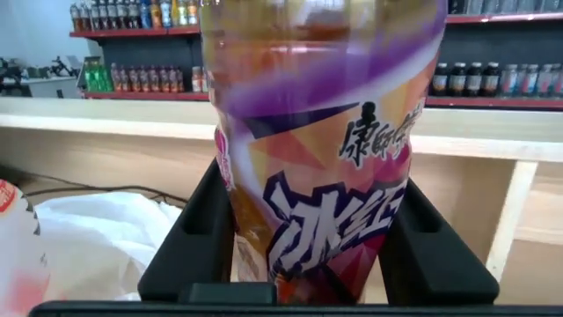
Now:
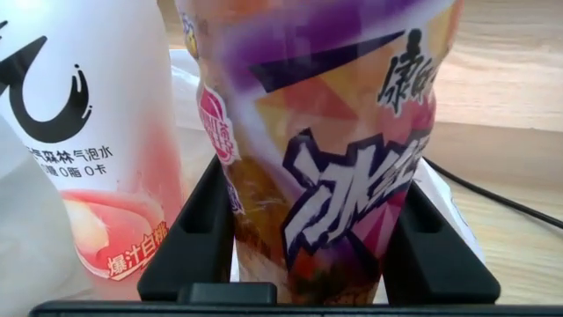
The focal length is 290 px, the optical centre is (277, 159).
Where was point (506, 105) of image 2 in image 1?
hidden
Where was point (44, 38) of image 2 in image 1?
out of view
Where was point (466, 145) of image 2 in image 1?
hidden
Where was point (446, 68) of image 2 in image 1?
hidden
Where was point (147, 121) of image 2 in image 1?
[18, 268]
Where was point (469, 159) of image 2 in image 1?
hidden
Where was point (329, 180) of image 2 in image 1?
moved
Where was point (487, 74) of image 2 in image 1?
hidden
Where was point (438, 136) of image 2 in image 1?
hidden
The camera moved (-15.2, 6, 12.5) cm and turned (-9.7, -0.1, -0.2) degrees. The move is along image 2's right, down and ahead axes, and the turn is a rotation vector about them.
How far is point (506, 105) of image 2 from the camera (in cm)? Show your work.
In image 1: hidden, so can't triangulate
Depth ≈ 33.7 cm
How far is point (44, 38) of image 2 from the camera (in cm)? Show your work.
In image 1: out of view, so can't triangulate
Depth ≈ 8.5 cm
